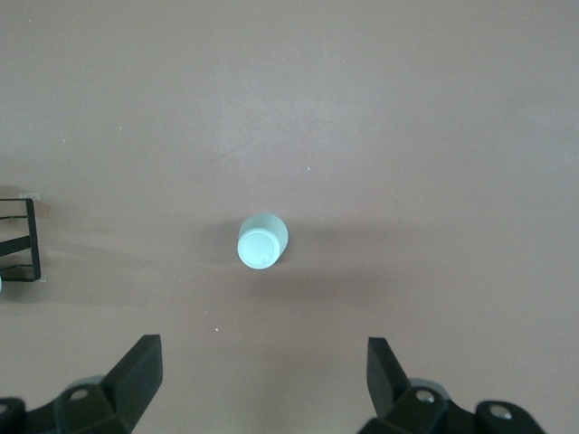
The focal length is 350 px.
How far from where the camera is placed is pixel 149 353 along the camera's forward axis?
13.7cm

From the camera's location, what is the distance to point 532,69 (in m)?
0.504

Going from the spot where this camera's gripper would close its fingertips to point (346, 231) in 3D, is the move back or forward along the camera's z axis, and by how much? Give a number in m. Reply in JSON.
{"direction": "forward", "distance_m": 0.379}

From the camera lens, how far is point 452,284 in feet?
1.822

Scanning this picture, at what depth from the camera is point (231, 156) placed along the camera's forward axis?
526mm

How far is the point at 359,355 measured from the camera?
576mm

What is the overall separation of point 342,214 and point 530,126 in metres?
0.309

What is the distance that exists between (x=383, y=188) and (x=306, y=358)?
303 mm

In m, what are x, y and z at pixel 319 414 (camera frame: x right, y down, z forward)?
(0.048, 0.336, 0.595)

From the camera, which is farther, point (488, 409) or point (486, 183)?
point (486, 183)

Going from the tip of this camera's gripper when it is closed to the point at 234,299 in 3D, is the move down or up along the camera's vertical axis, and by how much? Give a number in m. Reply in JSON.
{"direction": "down", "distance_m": 0.071}

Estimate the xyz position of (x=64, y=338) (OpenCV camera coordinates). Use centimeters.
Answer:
(-37.6, 19.9, 57.4)

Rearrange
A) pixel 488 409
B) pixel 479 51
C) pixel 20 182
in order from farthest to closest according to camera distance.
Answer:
pixel 20 182 > pixel 479 51 > pixel 488 409

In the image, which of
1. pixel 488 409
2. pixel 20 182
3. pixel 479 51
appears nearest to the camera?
pixel 488 409

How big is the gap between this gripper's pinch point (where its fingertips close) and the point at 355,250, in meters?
0.399

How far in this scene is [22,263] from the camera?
1.801 ft

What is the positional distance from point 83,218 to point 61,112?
0.161 m

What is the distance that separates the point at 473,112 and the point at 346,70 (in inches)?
7.77

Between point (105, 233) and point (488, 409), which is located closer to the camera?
point (488, 409)

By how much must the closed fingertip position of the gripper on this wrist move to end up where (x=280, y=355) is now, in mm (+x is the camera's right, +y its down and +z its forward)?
(-7, 167, 413)

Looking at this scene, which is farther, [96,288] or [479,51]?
[96,288]

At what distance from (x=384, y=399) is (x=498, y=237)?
0.512m

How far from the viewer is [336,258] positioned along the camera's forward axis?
54.9 centimetres

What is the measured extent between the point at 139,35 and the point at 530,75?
1.868 feet

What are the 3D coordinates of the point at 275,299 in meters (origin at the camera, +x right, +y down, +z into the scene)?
(-0.026, 0.130, 0.561)

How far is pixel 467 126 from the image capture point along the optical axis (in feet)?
1.695

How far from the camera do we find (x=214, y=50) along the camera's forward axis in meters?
0.502
